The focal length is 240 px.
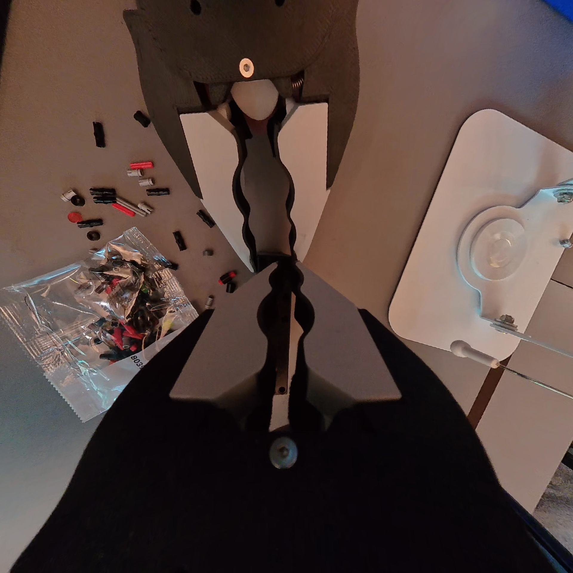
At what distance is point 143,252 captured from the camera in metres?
0.19

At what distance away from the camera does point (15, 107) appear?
0.17 meters

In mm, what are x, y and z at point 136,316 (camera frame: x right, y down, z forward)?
(-123, 24, 197)

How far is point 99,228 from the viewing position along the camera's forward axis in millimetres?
193

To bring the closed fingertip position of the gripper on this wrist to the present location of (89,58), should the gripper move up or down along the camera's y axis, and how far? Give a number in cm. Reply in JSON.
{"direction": "up", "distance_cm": 14.8}

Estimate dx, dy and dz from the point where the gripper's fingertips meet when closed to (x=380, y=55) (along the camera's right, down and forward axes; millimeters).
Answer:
(78, -177, 48)

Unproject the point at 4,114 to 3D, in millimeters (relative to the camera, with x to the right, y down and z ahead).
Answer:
(-200, -122, 170)

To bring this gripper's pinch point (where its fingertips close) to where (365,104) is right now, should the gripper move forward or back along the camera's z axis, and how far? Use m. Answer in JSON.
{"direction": "forward", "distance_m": 0.053}

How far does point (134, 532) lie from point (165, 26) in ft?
0.48

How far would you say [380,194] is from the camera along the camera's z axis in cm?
22.2

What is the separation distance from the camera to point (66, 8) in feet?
0.54

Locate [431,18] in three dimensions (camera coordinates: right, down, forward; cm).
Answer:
(12.1, -22.3, 20.0)

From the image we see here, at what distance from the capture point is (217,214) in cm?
14.4

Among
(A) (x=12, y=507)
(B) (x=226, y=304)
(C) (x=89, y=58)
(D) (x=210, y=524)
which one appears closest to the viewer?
(D) (x=210, y=524)

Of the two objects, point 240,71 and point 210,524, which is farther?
point 240,71

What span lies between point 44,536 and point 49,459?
27.5cm

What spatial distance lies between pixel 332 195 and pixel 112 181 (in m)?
0.18

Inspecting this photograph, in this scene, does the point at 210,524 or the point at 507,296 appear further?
the point at 507,296

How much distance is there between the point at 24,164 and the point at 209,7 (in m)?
0.19

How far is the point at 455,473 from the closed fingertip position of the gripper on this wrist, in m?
0.12

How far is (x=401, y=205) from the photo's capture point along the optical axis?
0.23 m

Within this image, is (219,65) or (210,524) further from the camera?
(219,65)

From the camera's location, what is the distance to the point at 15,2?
0.16m

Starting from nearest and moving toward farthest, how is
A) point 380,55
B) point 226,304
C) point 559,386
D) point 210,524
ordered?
point 210,524, point 226,304, point 380,55, point 559,386

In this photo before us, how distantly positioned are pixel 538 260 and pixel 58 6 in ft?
1.51

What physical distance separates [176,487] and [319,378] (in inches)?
1.57

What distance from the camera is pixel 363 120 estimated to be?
8.19 inches
